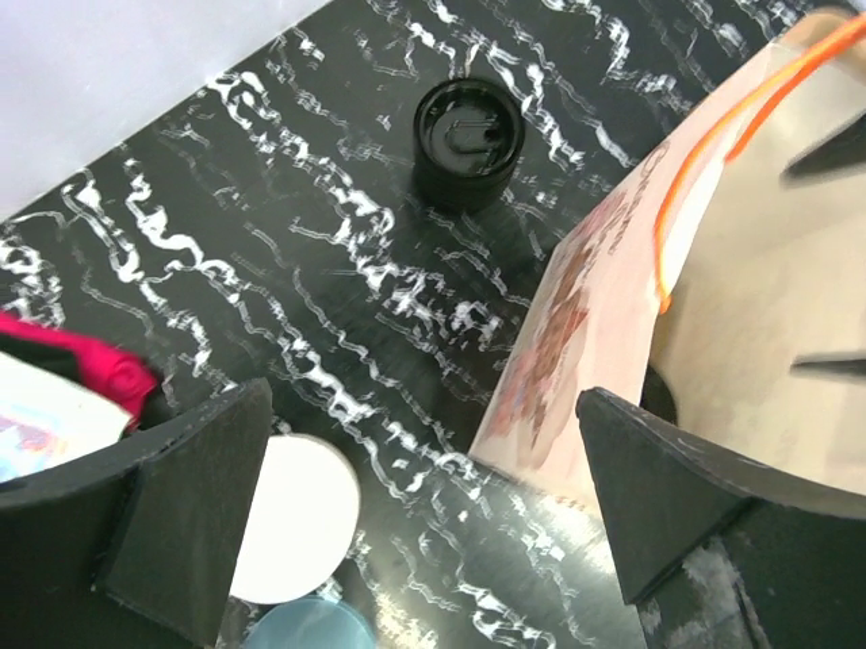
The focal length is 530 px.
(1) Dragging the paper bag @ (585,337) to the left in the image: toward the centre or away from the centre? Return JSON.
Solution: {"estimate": "toward the centre"}
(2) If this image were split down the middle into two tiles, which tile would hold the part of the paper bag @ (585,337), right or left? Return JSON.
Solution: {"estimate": "right"}
